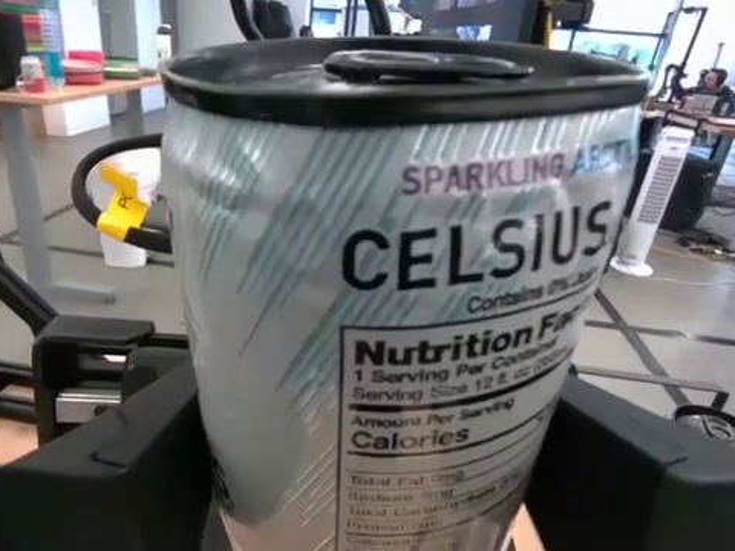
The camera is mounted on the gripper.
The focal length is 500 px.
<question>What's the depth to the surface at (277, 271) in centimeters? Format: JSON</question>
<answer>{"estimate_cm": 5.3}</answer>
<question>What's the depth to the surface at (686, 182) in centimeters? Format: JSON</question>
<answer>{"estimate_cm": 394.1}</answer>
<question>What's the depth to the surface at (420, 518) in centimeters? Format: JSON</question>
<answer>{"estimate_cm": 6.9}</answer>
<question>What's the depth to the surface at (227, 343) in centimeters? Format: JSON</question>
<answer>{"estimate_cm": 6.1}</answer>
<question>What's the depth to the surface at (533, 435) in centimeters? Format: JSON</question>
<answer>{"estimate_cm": 7.3}</answer>
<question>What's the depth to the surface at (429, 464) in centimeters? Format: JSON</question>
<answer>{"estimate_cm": 6.5}</answer>
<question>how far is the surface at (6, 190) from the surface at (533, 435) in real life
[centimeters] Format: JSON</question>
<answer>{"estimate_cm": 390.0}</answer>
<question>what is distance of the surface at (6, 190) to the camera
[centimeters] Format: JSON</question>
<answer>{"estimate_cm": 306.3}</answer>
